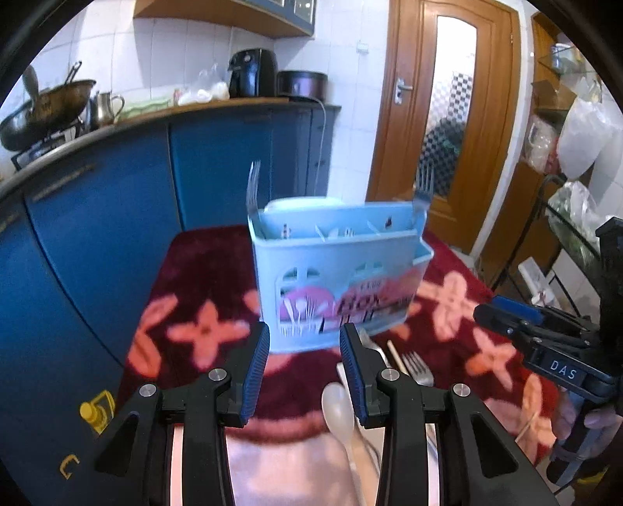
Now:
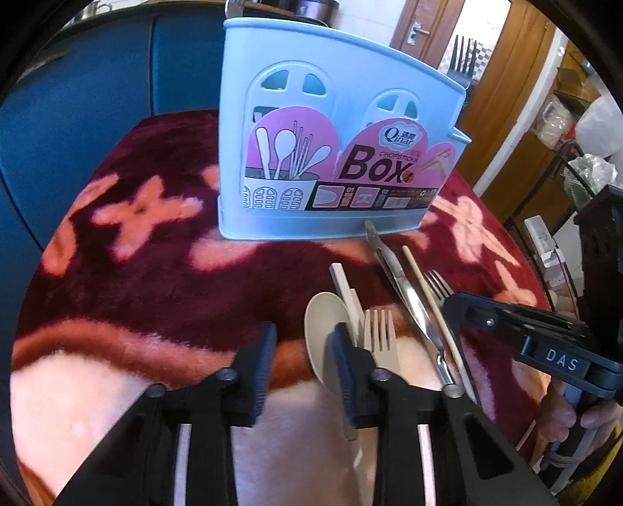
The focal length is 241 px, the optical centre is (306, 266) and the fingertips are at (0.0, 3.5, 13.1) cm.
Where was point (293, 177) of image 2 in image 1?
[308, 319]
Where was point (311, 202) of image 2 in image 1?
[322, 328]
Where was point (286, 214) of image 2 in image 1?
[307, 337]
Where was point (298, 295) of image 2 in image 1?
[317, 385]
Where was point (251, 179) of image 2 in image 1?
[284, 324]
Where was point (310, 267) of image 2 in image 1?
[324, 367]
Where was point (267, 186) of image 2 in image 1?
[293, 326]
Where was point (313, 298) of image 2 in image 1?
[326, 386]
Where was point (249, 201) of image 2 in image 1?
[284, 334]
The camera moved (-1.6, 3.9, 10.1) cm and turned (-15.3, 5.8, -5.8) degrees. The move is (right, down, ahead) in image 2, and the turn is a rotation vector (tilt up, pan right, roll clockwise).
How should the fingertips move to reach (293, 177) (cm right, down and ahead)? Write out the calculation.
In image 1: (308, 319)
Lens distortion: small
Without the rotation = (308, 319) rotated by (15.3, -5.8, 5.8) degrees = (282, 253)
Shift in y = 253 - 177 = 76 px
Pixels from centre = 253 - 266 = -13 px
Depth = (focal length × move down - pixels from centre × move ahead) / shift = (241 × 3.9 - (-13) × 10.1) / 76 = (939.9 - (-131.3)) / 76 = 1071.2 / 76 = 14.1 cm
Right of the camera ≈ -0.8 cm
Down from the camera ≈ -5.5 cm
From the fingertips = (right, down, depth) - fingertips = (-0.8, -5.5, 14.1) - (0.0, 3.5, 13.1) = (-0.8, -9.0, 1.0) cm
Is that point where the fingertips would close? no
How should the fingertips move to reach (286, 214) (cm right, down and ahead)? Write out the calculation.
In image 1: (307, 337)
Lens distortion: small
Without the rotation = (307, 337) rotated by (15.3, -5.8, 5.8) degrees = (279, 269)
Shift in y = 269 - 214 = 55 px
Pixels from centre = 269 - 266 = 3 px
Depth = (focal length × move down - pixels from centre × move ahead) / shift = (241 × 3.9 - 3 × 10.1) / 55 = (939.9 - 30.3) / 55 = 909.6 / 55 = 16.5 cm
Right of the camera = (x - centre x) × depth / focal length = (286 - 306) × 16.5 / 241 = -1.4 cm
Down from the camera = (y - centre y) × depth / focal length = (214 - 266) × 16.5 / 241 = -3.6 cm
From the fingertips = (right, down, depth) - fingertips = (-1.4, -3.6, 16.5) - (0.0, 3.5, 13.1) = (-1.4, -7.1, 3.4) cm
Is that point where the fingertips would close? no
